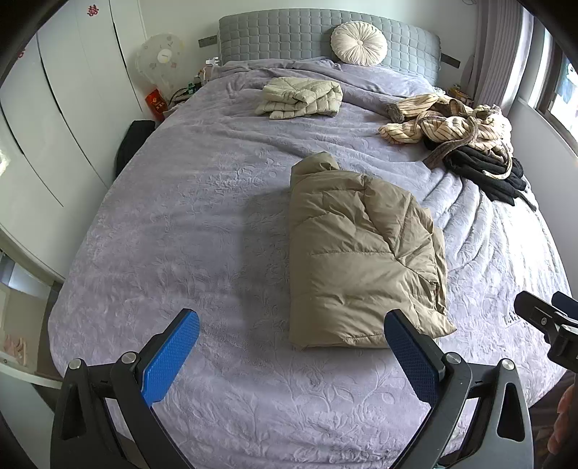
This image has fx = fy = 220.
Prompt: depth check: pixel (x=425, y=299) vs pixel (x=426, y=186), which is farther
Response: pixel (x=426, y=186)

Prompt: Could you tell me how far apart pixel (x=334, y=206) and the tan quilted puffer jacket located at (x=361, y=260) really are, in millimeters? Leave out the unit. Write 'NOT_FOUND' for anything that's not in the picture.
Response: 104

